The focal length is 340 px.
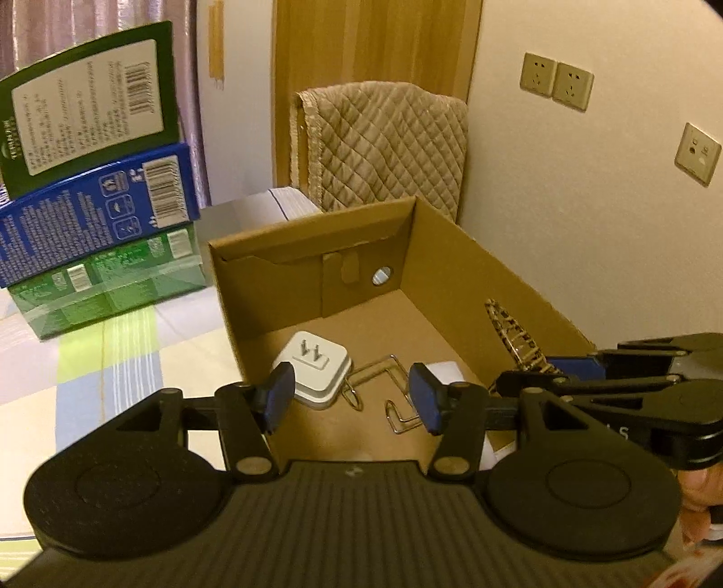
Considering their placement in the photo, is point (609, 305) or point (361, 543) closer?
point (361, 543)

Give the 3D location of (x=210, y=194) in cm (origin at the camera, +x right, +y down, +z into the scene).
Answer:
(-60.4, -39.1, 129.8)

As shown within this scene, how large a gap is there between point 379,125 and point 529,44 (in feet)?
1.344

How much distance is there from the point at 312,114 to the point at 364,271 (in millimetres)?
296

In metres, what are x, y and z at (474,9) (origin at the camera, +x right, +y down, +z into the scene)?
(0.281, -0.647, 0.549)

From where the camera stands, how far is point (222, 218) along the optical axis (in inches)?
20.27

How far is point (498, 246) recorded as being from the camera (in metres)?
0.823

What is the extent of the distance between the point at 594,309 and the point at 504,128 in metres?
0.469

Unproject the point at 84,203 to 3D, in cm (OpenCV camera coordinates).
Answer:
(-26.7, -8.3, 24.8)

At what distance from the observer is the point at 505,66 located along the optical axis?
59.5 cm

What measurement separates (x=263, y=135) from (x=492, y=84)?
54.1 centimetres

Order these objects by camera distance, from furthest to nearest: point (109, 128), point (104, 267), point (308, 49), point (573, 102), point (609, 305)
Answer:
point (609, 305) → point (573, 102) → point (308, 49) → point (104, 267) → point (109, 128)

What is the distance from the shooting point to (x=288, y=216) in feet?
1.747

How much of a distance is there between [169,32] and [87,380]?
0.360 m

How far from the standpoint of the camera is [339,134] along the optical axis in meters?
0.543

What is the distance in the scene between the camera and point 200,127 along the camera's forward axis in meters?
1.098

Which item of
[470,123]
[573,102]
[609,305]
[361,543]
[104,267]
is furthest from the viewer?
[470,123]

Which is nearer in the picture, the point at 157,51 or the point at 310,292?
the point at 157,51

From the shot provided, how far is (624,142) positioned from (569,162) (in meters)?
0.143

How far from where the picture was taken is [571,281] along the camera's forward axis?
26.23 inches

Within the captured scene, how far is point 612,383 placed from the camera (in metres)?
0.116

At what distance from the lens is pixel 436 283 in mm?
350

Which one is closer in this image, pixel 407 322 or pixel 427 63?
pixel 407 322
